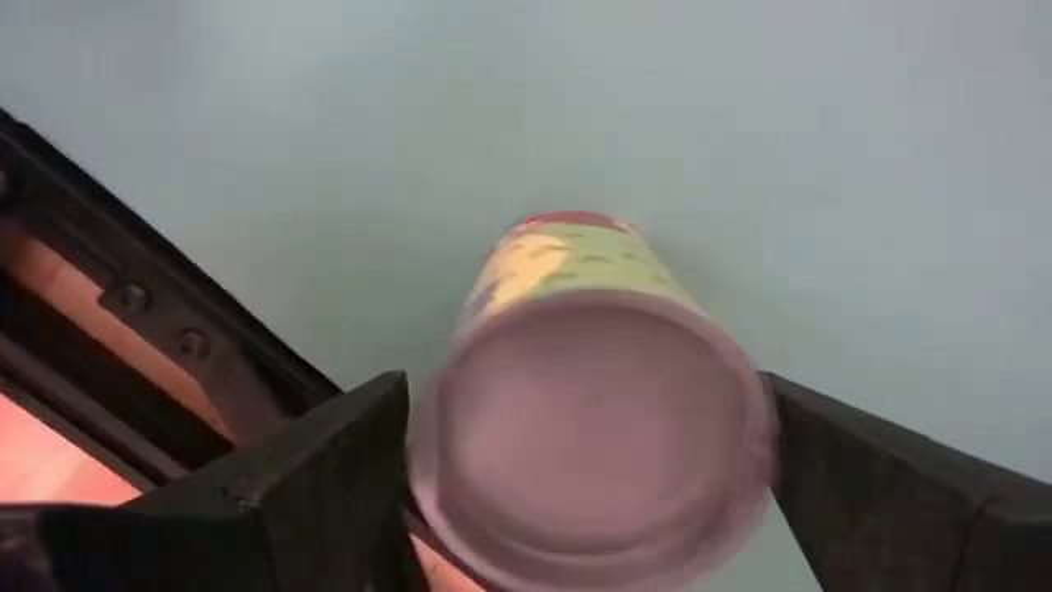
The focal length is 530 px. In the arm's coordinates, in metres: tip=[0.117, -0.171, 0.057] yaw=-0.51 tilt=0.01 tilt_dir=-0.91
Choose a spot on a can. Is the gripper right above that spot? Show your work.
Can: at (592, 410)
Where the gripper would land: (580, 393)
Offset right in the picture ≈ 0.001 m
Offset up in the picture ≈ 0.005 m, ignoring height (the point only appears below the landing spot because of the viewpoint)
Picture right, in the arm's axes = (cos(yaw), sin(yaw)) = (cos(-0.51), sin(-0.51)) = (0.873, -0.488)
Picture up, in the arm's axes = (-sin(yaw), cos(yaw)) = (0.488, 0.873)
Move = offset right × picture right + offset up × picture up = 0.001 × (0.873, -0.488) + 0.005 × (0.488, 0.873) = (0.003, 0.004) m
New position = tip + move = (0.117, -0.171) + (0.003, 0.004) = (0.120, -0.167) m
Distance to move = √(0.003² + 0.004²) = 0.005 m
Lined up (within 0.02 m)? 0.005 < 0.02, so yes
